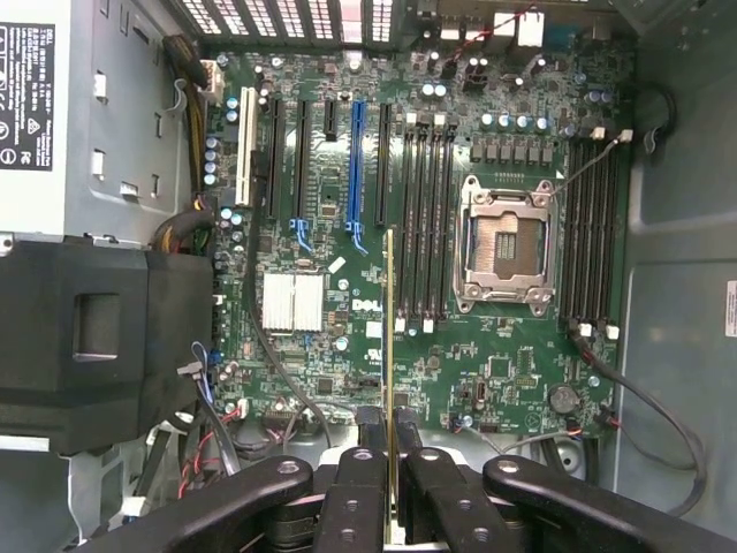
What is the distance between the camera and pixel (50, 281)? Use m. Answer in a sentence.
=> Pixel (50, 281) sits 0.200 metres from the camera.
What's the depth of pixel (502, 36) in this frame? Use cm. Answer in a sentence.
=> The z-distance from the camera to pixel (502, 36) is 31.8 centimetres.
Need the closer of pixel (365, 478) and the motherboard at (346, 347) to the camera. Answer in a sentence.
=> Comparing how far pixel (365, 478) and the motherboard at (346, 347) are from the camera, the nearer is pixel (365, 478).
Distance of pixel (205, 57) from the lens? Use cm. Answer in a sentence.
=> In this image, the depth of pixel (205, 57) is roughly 34.4 centimetres.
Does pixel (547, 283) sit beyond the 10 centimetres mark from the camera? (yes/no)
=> yes
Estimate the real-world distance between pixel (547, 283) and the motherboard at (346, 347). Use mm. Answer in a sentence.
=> A string stretched from pixel (547, 283) to the motherboard at (346, 347) would measure 161 millimetres.
